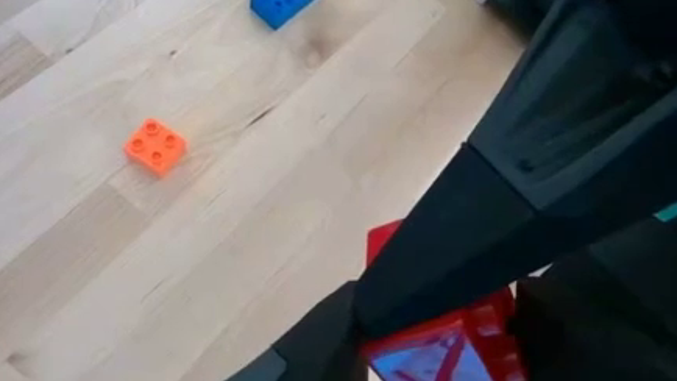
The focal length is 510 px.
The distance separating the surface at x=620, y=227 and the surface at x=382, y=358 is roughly 5 cm.
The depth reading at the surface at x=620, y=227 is 7 cm.
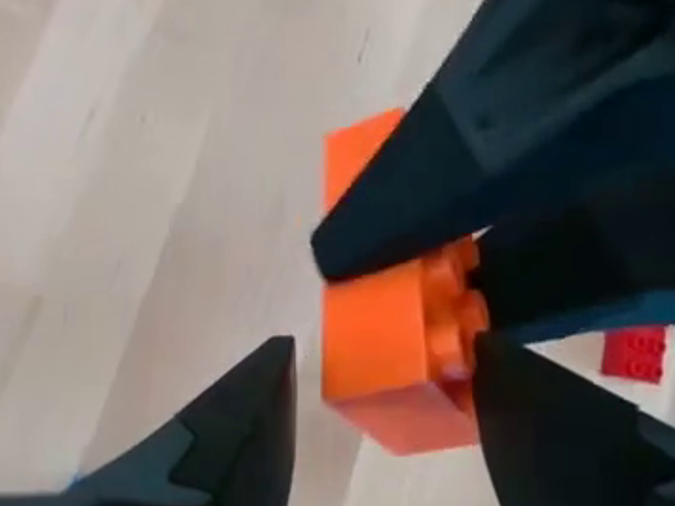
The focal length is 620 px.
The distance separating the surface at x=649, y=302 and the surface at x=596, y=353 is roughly 31 cm.
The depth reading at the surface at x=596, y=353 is 41 cm.
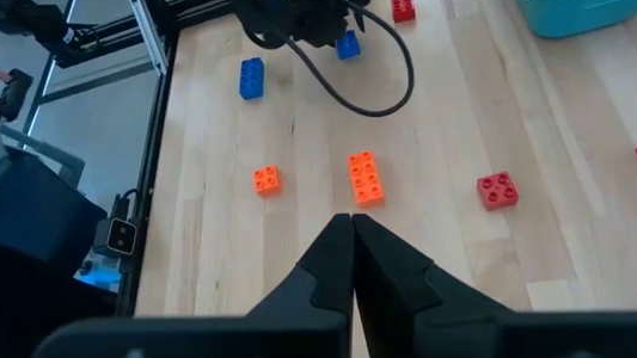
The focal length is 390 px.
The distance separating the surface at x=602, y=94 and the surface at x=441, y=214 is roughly 23 cm.
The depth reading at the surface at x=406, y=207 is 46 cm.
